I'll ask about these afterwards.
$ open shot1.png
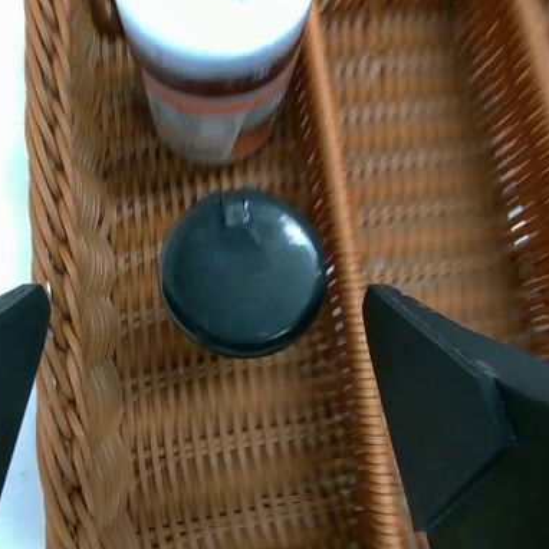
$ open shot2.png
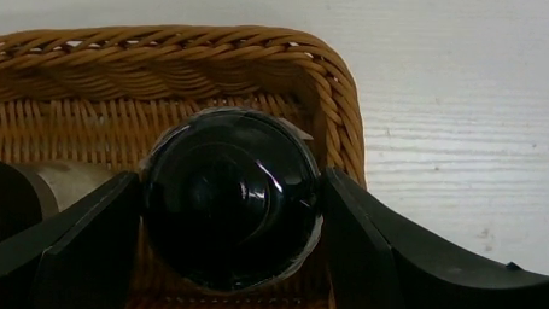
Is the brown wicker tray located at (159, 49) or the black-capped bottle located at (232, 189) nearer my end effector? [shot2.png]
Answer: the black-capped bottle
